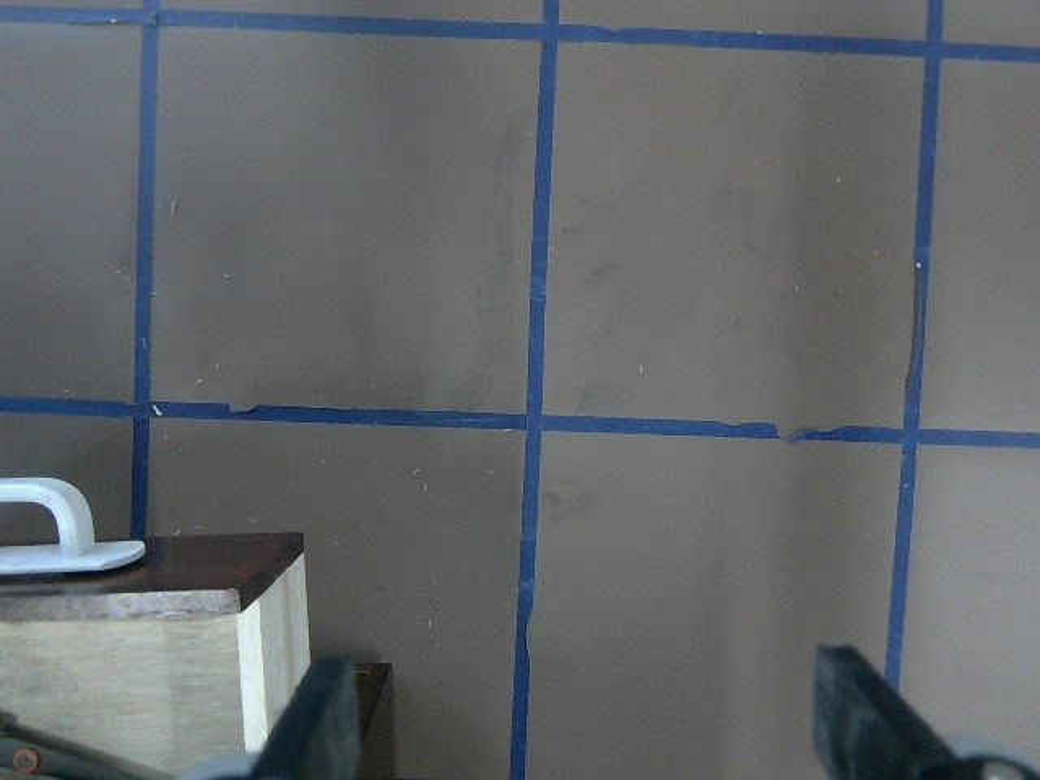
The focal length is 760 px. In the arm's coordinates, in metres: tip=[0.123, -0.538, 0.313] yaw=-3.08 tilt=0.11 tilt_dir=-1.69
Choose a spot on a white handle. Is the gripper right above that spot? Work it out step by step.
White handle: at (44, 491)
Spot straight below the gripper: (537, 485)
Offset right in the picture ≈ -0.233 m
Offset up in the picture ≈ 0.016 m
Picture right, in the arm's axes = (cos(yaw), sin(yaw)) = (cos(-3.08), sin(-3.08)) = (-0.998, -0.062)
Picture up, in the arm's axes = (-sin(yaw), cos(yaw)) = (0.062, -0.998)
Move = offset right × picture right + offset up × picture up = -0.233 × (-0.998, -0.062) + 0.016 × (0.062, -0.998) = (0.234, -0.002) m
Goal = tip + move = (0.123, -0.538) + (0.234, -0.002) = (0.357, -0.540) m
Distance to move = √(0.234² + (-0.002)²) = 0.234 m
Lined up (within 0.02 m)? 0.234 ≥ 0.02, so no
